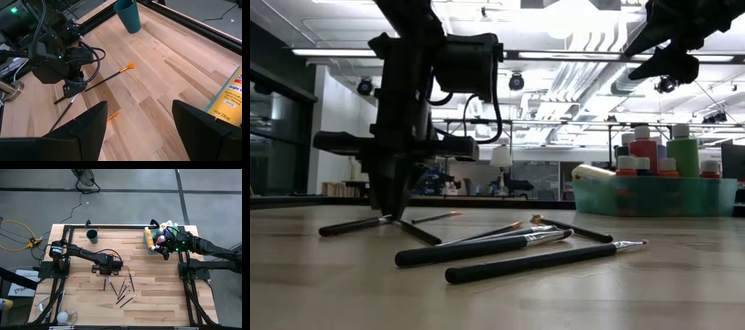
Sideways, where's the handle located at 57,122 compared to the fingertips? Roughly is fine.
Estimate: 0.23 metres left.
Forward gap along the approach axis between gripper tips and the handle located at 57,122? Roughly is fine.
Something like 0.27 metres.
